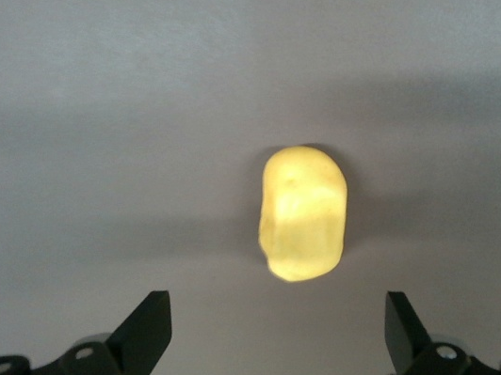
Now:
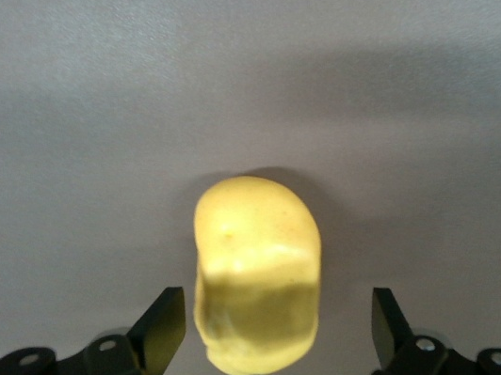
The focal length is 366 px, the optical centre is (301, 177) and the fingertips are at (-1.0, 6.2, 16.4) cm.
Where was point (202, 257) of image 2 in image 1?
[271, 195]
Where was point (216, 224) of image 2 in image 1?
[282, 173]
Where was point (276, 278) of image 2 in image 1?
[319, 208]
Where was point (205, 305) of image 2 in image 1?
[270, 228]
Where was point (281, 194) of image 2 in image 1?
[324, 156]
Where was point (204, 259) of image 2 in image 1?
[273, 196]
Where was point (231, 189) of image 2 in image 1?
[291, 152]
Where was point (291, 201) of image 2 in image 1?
[330, 162]
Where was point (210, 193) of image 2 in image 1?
[277, 155]
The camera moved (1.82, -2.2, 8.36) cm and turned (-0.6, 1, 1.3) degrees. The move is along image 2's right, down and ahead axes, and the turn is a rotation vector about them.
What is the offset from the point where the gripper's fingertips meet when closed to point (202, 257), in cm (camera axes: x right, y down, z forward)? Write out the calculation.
Match in image 1: (271, 195)
Lens distortion: small
Without the rotation = (271, 195) rotated by (0.6, -1, -1.3) degrees = (265, 192)
Shift in y = 192 − 257 = -65 px
Pixels from centre = 192 − 177 = 15 px
Depth = (focal length × move down − pixels from centre × move ahead) / shift = (366 × (-2.2) − 15 × 8.36) / (-65) = (-805.2 − 125.4) / (-65) = -930.6 / (-65) = 14.3 cm
Right of the camera = (x − centre x) × depth / focal length = (202 − 301) × 14.3 / 366 = -3.9 cm
Down from the camera = (y − centre y) × depth / focal length = (257 − 177) × 14.3 / 366 = 3.1 cm
From the fingertips = (right, down, depth) − fingertips = (-3.9, 3.1, 14.3) − (-1.0, 6.2, 16.4) = (-2.9, -3.1, -2.1) cm
If I closed now, would that point be between the fingertips? no
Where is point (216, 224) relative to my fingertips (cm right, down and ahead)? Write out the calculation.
Match in image 1: (282, 173)
Lens distortion: small
Without the rotation = (282, 173) rotated by (0.6, -1, -1.3) degrees = (275, 170)
Shift in x = 275 − 216 = 59 px
Pixels from centre = 275 − 301 = -26 px
Depth = (focal length × move right − pixels from centre × move ahead) / shift = (366 × 1.82 − (-26) × 8.36) / 59 = (666.12 − (-217.36)) / 59 = 883.48 / 59 = 15.0 cm
Right of the camera = (x − centre x) × depth / focal length = (216 − 301) × 15.0 / 366 = -3.5 cm
Down from the camera = (y − centre y) × depth / focal length = (224 − 177) × 15.0 / 366 = 1.9 cm
From the fingertips = (right, down, depth) − fingertips = (-3.5, 1.9, 15.0) − (-1.0, 6.2, 16.4) = (-2.5, -4.3, -1.4) cm
If I closed now, would that point be between the fingertips? no
